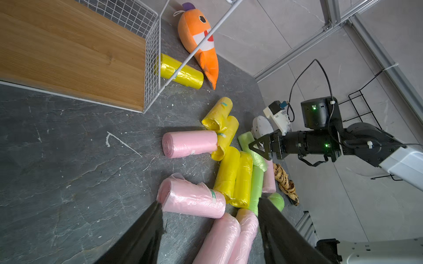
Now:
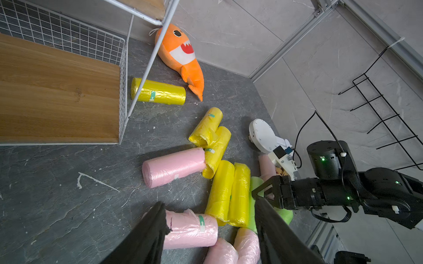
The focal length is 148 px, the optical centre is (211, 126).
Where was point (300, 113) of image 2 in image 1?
[297, 118]
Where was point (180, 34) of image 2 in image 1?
[204, 21]
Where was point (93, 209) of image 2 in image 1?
[119, 167]
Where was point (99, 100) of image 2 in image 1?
[127, 67]
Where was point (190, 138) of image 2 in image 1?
[203, 122]
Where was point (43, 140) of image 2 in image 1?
[77, 95]
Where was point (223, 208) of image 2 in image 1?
[230, 186]
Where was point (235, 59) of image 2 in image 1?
[245, 57]
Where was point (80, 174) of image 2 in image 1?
[108, 134]
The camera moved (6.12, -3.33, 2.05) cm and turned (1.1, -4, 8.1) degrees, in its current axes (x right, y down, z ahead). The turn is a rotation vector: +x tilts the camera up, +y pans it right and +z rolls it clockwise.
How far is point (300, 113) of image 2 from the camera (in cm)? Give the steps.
Match in image 1: (297, 118)
Lens distortion: small
Without the rotation = (297, 118) rotated by (-1.1, 4, -8.1) degrees = (309, 107)
Disparity in x = 309 - 300 = 9 px, too small to triangulate
Estimated depth ≈ 73.7 cm
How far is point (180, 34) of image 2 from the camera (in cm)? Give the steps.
Match in image 1: (204, 21)
Lens distortion: small, but non-square pixels can throw off triangulation
Estimated depth ≈ 43.0 cm
